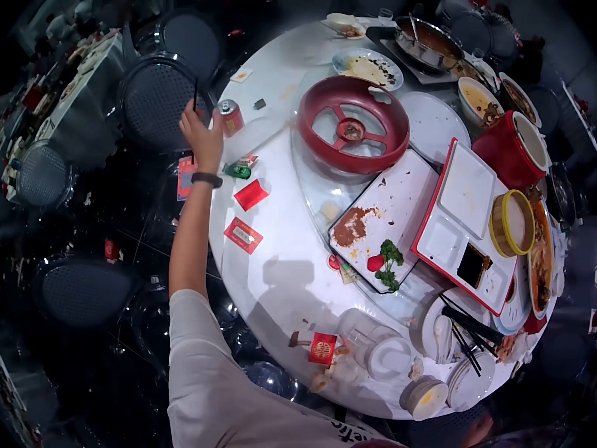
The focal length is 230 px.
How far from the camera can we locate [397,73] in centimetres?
62.2

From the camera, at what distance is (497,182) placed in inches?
16.95

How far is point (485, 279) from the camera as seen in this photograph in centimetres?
39.7

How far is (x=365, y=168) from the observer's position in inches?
19.19

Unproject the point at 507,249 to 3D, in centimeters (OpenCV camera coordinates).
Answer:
(53.6, 6.0, 40.0)

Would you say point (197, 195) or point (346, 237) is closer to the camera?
point (197, 195)

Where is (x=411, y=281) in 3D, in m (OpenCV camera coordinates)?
(0.296, 0.149, 0.536)

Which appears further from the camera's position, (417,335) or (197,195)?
(417,335)

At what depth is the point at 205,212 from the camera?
0.389m

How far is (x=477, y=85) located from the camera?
1.852ft

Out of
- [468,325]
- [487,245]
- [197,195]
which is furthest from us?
[468,325]

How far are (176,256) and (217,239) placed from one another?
21.0cm

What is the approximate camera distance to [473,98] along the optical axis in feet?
1.899

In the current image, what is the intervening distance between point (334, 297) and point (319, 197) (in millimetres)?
248

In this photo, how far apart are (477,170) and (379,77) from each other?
0.438m

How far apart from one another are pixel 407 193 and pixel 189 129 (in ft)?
1.691

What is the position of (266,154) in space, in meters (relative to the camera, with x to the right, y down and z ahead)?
(-0.085, -0.186, 0.588)

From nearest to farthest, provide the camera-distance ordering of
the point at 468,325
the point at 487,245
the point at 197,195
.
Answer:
the point at 197,195
the point at 487,245
the point at 468,325

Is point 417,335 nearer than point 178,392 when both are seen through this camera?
No

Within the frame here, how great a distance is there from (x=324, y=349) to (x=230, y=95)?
2.615ft

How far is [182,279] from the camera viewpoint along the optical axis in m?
0.325

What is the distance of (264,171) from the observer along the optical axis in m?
0.583

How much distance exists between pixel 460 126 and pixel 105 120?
202.6cm
